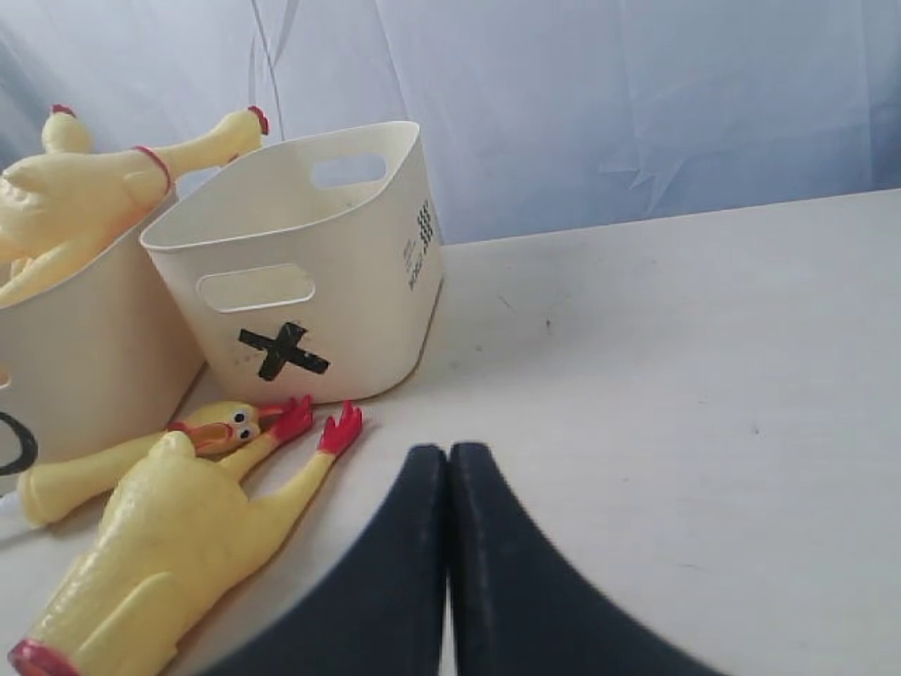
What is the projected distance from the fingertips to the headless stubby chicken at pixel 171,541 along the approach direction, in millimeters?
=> The headless stubby chicken at pixel 171,541: 174 millimeters.
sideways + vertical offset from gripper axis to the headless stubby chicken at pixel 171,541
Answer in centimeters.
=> The sideways and vertical offset from the gripper's axis to the headless stubby chicken at pixel 171,541 is 13.0 centimeters left and 14.9 centimeters down.
